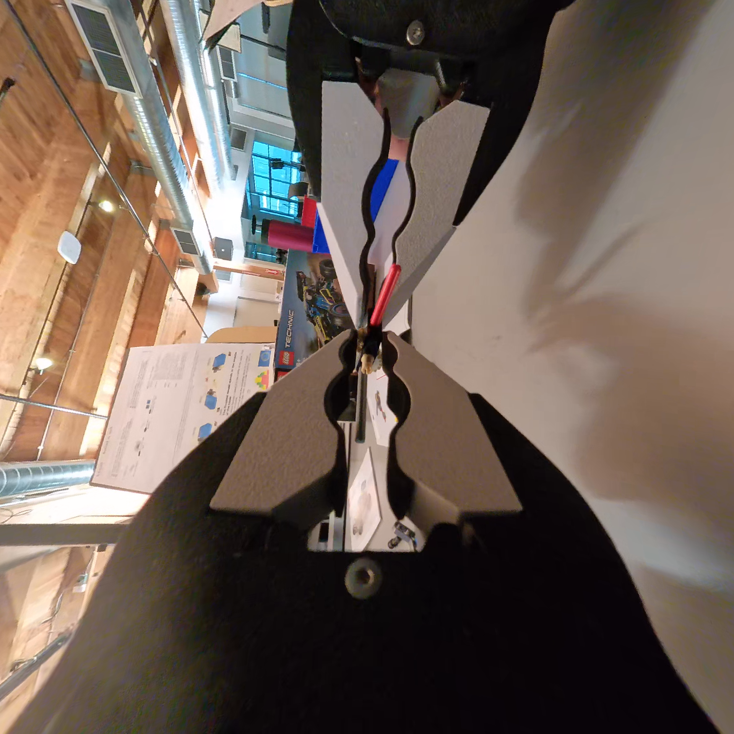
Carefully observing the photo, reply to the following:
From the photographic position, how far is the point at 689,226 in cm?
10.1

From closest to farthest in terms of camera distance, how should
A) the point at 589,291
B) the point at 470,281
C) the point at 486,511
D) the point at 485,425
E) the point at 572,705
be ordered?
the point at 572,705, the point at 486,511, the point at 485,425, the point at 589,291, the point at 470,281

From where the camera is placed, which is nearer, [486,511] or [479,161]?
[486,511]

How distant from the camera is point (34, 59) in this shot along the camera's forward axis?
9.442ft

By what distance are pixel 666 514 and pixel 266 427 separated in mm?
128

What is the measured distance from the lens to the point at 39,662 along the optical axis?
322.9 cm

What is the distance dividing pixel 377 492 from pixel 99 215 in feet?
18.15

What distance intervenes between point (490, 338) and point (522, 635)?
17.1cm

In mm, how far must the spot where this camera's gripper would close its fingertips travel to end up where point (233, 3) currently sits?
1347

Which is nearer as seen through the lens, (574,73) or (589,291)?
(589,291)

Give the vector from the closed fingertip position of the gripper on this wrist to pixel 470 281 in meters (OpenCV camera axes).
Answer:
(0.076, -0.049, 0.075)

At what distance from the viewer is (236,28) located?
9.063ft

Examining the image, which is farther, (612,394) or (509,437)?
(612,394)

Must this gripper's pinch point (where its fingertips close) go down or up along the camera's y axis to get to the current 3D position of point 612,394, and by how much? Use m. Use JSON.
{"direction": "down", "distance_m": 0.025}

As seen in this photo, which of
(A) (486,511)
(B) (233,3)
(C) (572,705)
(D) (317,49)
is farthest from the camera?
(B) (233,3)

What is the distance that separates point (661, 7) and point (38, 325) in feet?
13.61

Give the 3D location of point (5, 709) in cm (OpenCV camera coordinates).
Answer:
(-395.6, 375.5, 337.4)

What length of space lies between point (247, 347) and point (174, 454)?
0.23m

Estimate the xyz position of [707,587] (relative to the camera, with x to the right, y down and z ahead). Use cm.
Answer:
(9.7, 6.3, 8.8)

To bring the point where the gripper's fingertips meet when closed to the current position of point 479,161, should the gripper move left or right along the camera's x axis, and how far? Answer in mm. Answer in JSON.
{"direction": "right", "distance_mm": 44}

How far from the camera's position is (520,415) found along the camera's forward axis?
0.538 ft

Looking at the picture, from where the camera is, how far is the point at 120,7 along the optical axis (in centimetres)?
265.7

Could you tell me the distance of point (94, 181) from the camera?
11.104 ft

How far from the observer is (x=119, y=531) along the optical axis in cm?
75.9

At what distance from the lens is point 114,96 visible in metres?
3.62

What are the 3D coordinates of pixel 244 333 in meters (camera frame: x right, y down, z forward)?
(-0.237, -0.065, 0.595)

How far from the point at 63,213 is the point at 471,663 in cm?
454.4
